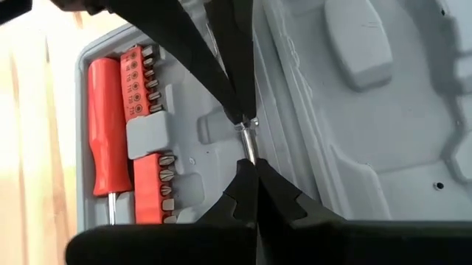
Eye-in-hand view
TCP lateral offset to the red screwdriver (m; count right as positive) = -0.09
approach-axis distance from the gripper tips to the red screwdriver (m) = 0.04
